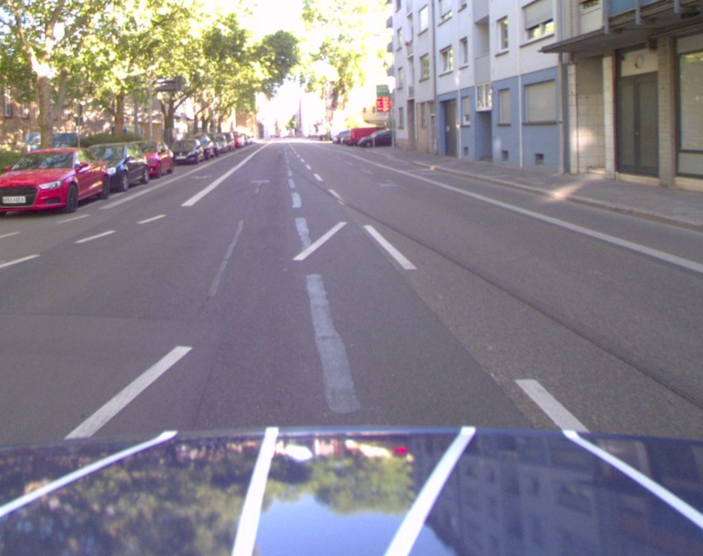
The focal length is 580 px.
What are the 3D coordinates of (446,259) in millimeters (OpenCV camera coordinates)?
(1159, -292, 7802)

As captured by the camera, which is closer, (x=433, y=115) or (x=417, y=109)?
(x=433, y=115)

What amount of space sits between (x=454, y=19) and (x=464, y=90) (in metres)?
3.89

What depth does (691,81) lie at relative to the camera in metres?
13.2

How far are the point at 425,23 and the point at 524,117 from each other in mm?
15755

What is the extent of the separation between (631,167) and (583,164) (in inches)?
89.4

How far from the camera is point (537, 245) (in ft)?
29.1

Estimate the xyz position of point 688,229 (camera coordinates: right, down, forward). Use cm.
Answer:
(524, -89, 1004)

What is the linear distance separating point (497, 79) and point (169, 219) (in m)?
16.4

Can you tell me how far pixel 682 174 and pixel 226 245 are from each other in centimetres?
1042

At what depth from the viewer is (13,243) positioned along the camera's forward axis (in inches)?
361

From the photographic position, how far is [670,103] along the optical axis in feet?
44.1

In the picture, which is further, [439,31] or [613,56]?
[439,31]

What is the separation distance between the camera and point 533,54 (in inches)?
770

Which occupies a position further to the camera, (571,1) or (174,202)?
(571,1)

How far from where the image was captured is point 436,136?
106 feet

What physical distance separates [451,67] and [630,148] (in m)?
16.3

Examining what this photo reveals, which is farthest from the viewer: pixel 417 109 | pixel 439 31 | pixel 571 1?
pixel 417 109

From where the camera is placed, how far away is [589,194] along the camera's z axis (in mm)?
14397

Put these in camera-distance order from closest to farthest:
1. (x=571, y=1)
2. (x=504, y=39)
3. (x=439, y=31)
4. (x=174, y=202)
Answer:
(x=174, y=202) → (x=571, y=1) → (x=504, y=39) → (x=439, y=31)

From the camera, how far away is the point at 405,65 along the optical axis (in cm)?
3912

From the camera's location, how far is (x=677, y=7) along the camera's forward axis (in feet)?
34.5

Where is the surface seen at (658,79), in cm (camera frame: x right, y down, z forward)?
(703, -465, 1378)
